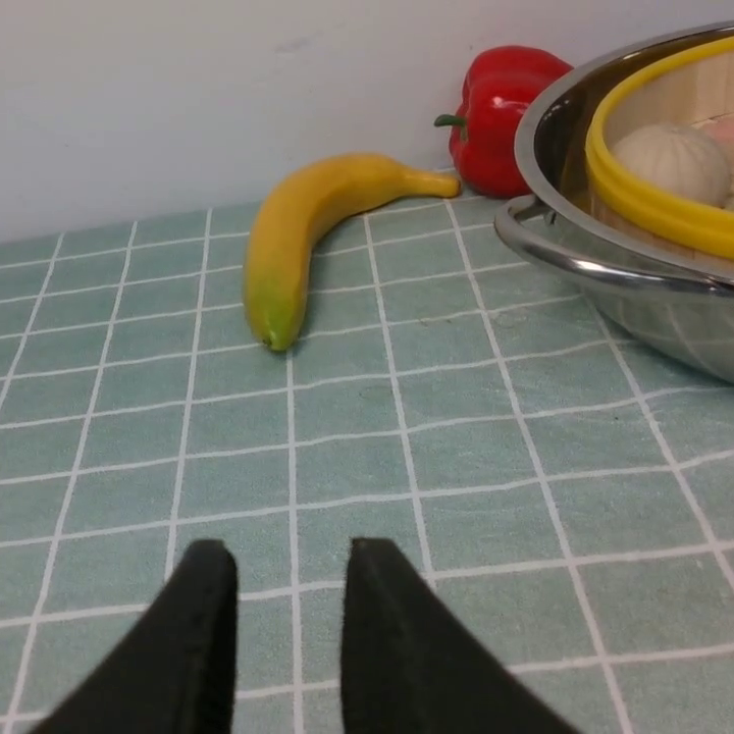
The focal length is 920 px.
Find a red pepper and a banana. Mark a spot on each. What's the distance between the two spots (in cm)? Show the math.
Red pepper: pixel (514, 72), depth ≈ 48.4 cm
Banana: pixel (346, 185), depth ≈ 50.4 cm
Offset across the image ≈ 10.2 cm
Depth offset = 50.4 - 48.4 = 2.0 cm
Distance = √(offset across the image² + depth offset²) = √(10.2² + 2.0²) = 10.4 cm
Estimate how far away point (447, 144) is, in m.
0.54
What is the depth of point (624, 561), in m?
0.31
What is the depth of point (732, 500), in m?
0.32
